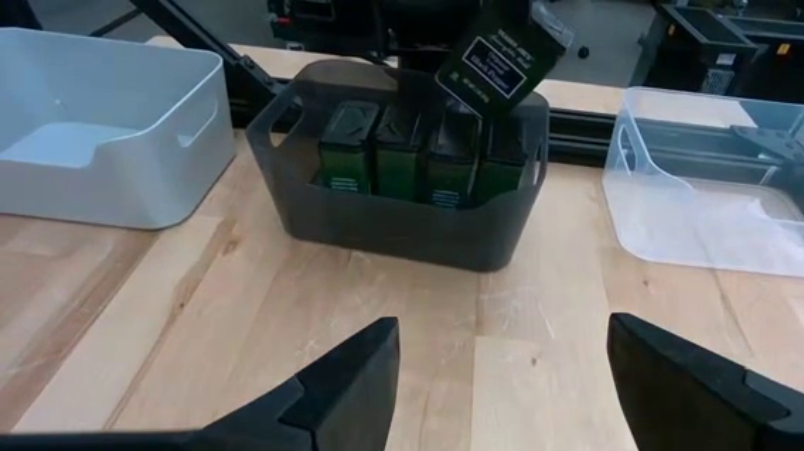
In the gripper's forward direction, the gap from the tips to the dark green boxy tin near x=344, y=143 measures 19.3 cm.
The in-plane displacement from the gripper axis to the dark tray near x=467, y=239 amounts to 0.2 cm left and 4.2 cm down.
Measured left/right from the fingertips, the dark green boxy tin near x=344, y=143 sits 7.9 cm left.
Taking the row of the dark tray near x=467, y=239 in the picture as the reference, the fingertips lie below it.
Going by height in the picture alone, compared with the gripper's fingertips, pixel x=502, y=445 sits lower.
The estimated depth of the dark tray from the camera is 30.9 cm.
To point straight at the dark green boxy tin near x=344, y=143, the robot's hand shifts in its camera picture up.
